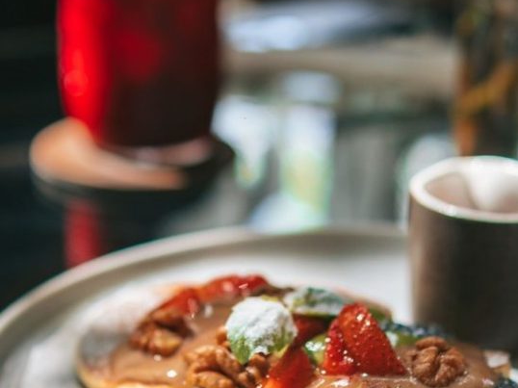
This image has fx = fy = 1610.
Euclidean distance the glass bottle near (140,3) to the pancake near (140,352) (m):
0.240
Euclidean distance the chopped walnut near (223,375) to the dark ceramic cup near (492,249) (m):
0.118
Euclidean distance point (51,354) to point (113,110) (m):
0.221
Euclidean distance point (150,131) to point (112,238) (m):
0.081
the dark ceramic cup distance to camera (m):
0.573
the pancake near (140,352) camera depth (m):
0.545
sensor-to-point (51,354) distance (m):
0.563
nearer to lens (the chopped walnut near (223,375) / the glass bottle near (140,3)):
chopped walnut
